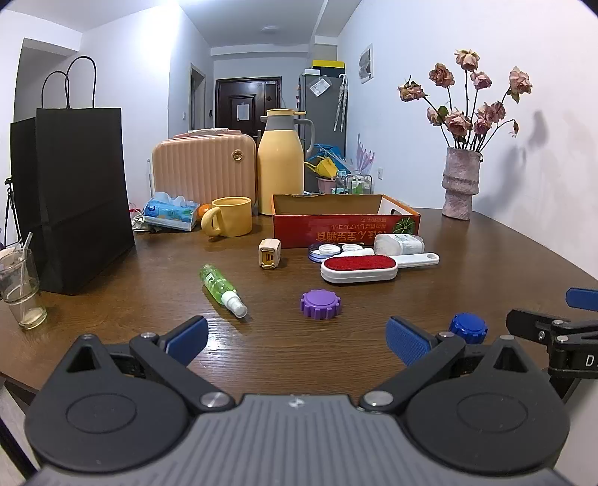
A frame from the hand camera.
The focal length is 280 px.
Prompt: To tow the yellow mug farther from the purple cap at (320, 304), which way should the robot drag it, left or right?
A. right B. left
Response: B

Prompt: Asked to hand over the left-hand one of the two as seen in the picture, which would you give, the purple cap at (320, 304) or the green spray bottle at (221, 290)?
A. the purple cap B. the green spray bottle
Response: B

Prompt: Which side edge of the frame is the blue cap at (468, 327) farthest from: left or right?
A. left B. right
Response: A

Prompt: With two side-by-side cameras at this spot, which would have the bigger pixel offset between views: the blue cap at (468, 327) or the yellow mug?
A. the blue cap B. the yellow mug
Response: A

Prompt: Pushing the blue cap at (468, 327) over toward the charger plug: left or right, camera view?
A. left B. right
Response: A

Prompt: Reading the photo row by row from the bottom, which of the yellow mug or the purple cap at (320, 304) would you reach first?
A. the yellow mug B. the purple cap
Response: B

